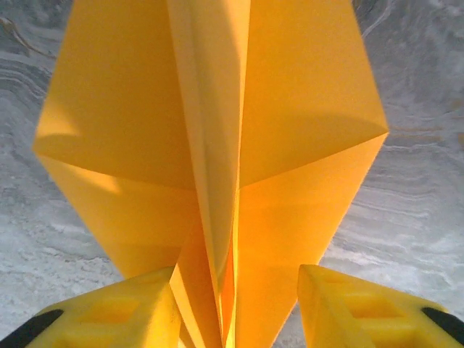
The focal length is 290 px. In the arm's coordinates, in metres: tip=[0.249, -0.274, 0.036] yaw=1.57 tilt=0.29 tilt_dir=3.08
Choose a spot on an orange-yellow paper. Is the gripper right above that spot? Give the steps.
Orange-yellow paper: pixel (212, 130)
Going straight down, the gripper lands at: (238, 259)
Offset right in the picture ≈ -0.008 m
Offset up in the picture ≈ 0.048 m
Picture right, in the arm's axes = (cos(yaw), sin(yaw)) = (cos(1.57), sin(1.57)) = (0.001, 1.000)
Picture up, in the arm's axes = (-sin(yaw), cos(yaw)) = (-1.000, 0.001)
Move = offset right × picture right + offset up × picture up = -0.008 × (0.001, 1.000) + 0.048 × (-1.000, 0.001) = (-0.048, -0.008) m
Target = tip + move = (0.249, -0.274) + (-0.048, -0.008) = (0.201, -0.282) m
Distance to move = √((-0.048)² + (-0.008)²) = 0.049 m
Lined up (within 0.02 m)? 0.049 ≥ 0.02, so no
